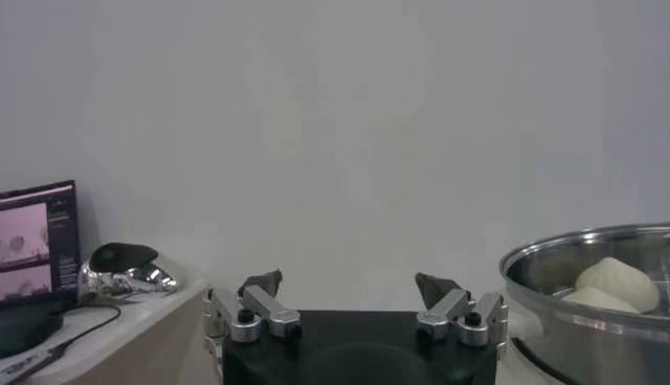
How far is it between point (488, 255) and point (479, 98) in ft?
0.98

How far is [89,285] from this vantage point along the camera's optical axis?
0.64m

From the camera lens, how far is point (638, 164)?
624 millimetres

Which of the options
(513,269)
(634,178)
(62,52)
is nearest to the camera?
(513,269)

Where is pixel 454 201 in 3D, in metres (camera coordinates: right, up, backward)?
(0.227, -0.014, -0.660)

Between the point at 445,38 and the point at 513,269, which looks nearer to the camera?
the point at 513,269

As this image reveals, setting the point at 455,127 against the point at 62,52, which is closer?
the point at 455,127

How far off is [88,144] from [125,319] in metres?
0.42

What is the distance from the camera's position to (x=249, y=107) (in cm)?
69.0

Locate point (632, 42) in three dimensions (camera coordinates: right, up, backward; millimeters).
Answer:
(531, 271, -612)

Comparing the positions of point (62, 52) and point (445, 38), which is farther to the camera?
point (62, 52)

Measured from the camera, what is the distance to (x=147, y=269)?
2.129 feet

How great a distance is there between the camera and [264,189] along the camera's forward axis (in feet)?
2.29

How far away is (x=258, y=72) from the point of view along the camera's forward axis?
2.244 feet

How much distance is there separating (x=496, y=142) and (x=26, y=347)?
80.3 centimetres

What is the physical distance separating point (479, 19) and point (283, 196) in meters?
0.50

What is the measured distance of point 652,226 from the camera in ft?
1.39

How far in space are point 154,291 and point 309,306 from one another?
298mm

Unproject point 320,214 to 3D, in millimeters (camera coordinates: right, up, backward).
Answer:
(-32, -42, -689)

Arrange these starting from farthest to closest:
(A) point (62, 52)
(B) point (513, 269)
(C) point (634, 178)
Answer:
(A) point (62, 52)
(C) point (634, 178)
(B) point (513, 269)

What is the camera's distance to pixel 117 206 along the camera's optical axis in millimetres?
735

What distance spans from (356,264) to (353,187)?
152 mm

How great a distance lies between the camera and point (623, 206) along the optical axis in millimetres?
631
